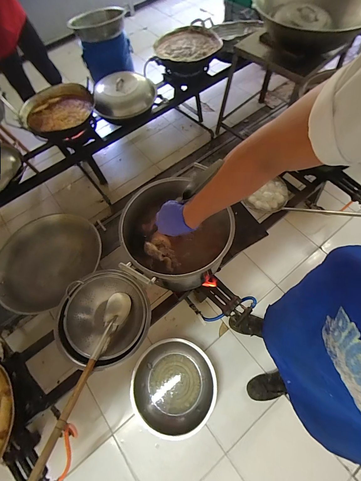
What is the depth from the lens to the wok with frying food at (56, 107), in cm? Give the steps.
Opposite edges: (19, 111), (92, 111)
Actual span across the view ≈ 44.1 cm
Span in the image = 92 − 19 = 73 px
Focal length ≈ 230 px
Depth = focal length × actual span / span in the image = 230 × 44.1 / 73 = 138.9 cm
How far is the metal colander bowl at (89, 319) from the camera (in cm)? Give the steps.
Opposite edges: (102, 270), (102, 369)
Actual span across the view ≈ 43.8 cm
Span in the image = 369 − 270 = 99 px
Depth = focal length × actual span / span in the image = 230 × 43.8 / 99 = 101.8 cm
